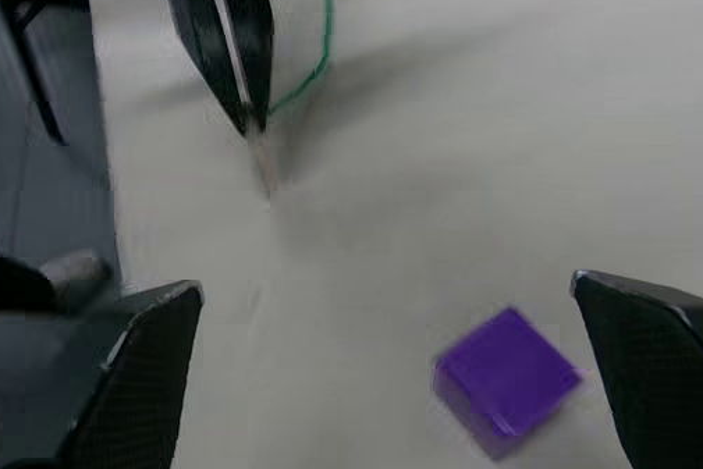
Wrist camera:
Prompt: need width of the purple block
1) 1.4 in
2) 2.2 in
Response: 1

